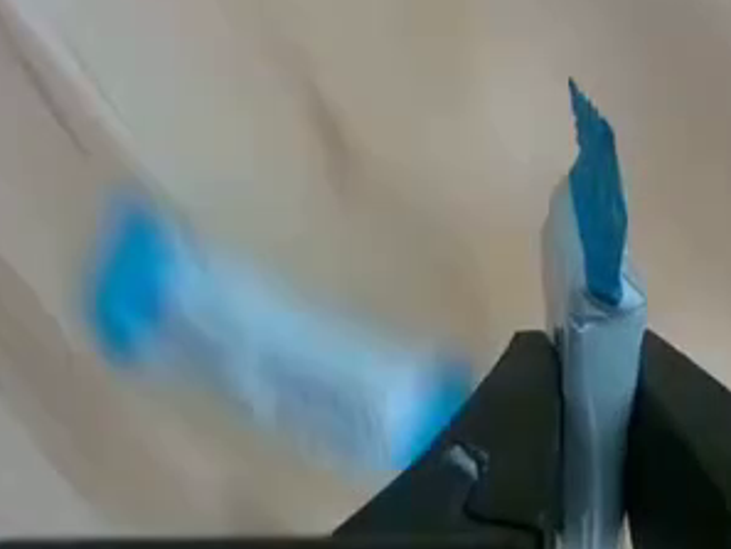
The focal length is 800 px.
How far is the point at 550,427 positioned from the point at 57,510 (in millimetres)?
184

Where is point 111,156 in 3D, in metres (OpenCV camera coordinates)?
(-0.058, -0.028, 0.201)

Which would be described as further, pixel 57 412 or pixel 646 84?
pixel 57 412

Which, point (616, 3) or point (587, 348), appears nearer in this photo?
point (587, 348)

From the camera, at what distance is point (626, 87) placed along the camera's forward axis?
6.43 inches

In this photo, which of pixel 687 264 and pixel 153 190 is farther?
pixel 153 190

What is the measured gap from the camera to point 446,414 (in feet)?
0.614

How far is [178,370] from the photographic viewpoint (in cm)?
20.8

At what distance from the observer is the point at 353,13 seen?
6.98 inches

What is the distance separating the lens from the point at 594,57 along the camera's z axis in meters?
0.164

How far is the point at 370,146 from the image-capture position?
0.182 meters

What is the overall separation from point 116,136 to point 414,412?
9.4 cm

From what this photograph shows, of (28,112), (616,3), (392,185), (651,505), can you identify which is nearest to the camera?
(651,505)

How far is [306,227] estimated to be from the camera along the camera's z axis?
19.1 centimetres

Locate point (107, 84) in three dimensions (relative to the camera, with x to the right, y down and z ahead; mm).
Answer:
(-58, -44, 198)

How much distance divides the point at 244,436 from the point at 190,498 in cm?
2.3

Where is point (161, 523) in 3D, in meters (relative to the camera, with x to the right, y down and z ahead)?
(-0.050, 0.062, 0.219)

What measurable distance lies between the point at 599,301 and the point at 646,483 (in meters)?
0.020

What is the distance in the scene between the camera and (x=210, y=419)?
0.209 metres

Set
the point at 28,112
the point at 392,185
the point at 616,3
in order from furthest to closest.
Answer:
1. the point at 28,112
2. the point at 392,185
3. the point at 616,3

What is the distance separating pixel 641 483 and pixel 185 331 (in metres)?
0.141

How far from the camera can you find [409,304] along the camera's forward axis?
0.187 m
